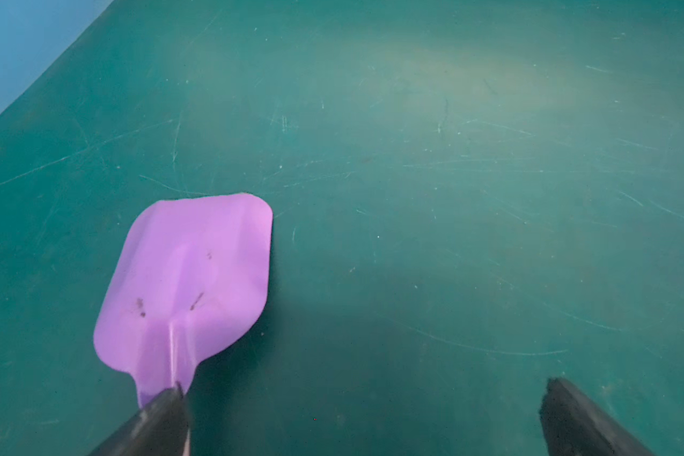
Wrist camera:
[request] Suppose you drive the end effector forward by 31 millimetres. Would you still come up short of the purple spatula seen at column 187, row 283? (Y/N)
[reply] Y
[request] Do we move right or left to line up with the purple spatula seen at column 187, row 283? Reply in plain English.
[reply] With the gripper as reference, the purple spatula seen at column 187, row 283 sits to the left.
